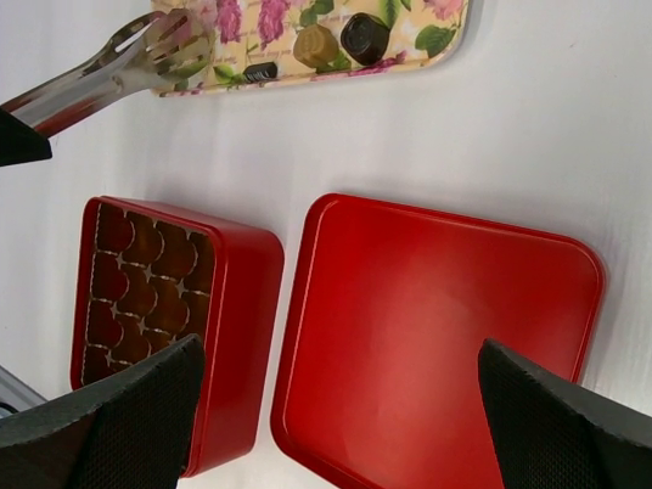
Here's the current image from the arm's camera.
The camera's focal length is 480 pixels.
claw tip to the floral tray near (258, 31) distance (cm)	29.6
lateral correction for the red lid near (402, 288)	right
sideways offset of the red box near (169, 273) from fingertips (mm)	left by 132
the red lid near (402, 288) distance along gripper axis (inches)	4.1
